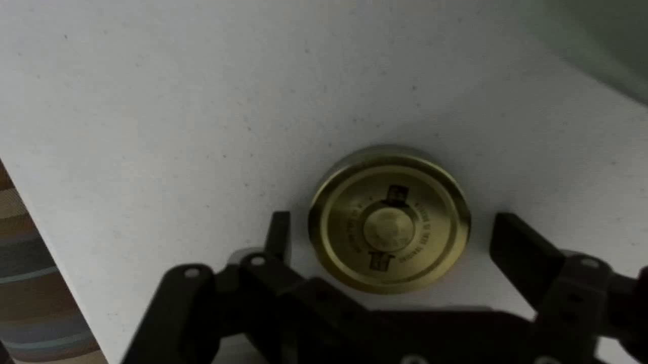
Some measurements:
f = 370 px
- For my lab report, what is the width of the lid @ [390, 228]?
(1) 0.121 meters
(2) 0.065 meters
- 2
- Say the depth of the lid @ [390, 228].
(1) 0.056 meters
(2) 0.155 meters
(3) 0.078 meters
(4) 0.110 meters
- 2
